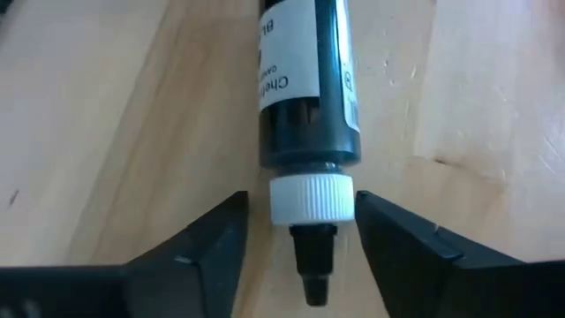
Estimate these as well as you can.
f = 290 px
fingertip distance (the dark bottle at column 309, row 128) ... 3.6 centimeters
